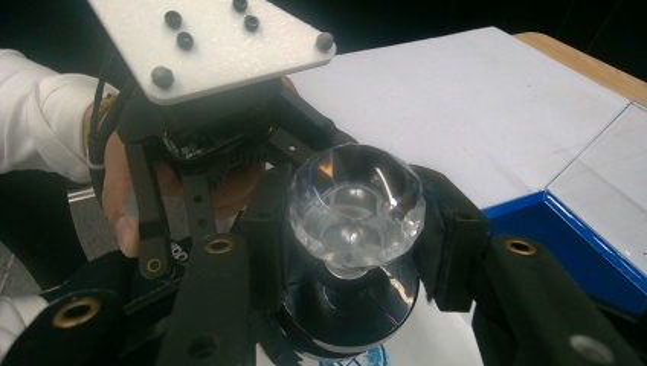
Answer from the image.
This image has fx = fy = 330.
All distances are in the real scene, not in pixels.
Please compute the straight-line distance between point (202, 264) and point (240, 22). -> 8.3 centimeters
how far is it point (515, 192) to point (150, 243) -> 28.5 centimeters
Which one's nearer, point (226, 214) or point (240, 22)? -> point (240, 22)
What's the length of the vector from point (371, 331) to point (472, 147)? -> 28.8 centimeters
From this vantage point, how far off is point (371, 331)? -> 9.0 centimeters
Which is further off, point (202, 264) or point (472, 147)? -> point (472, 147)
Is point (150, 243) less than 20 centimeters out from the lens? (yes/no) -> yes
